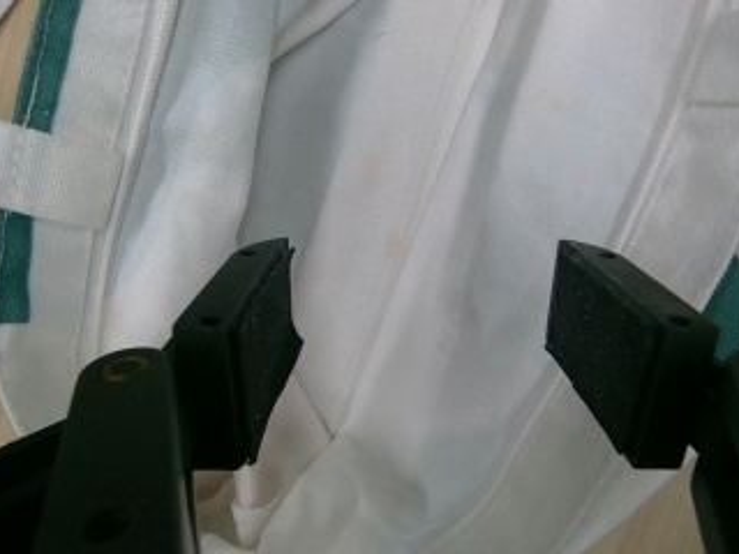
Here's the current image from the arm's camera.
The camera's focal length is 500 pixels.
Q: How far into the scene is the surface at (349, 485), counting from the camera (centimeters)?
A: 17.1 centimeters
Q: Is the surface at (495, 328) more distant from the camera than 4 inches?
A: Yes
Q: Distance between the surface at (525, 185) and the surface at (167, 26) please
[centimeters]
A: 12.0 centimeters
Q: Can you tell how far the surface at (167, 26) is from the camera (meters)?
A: 0.153 meters
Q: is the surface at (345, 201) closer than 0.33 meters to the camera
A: Yes
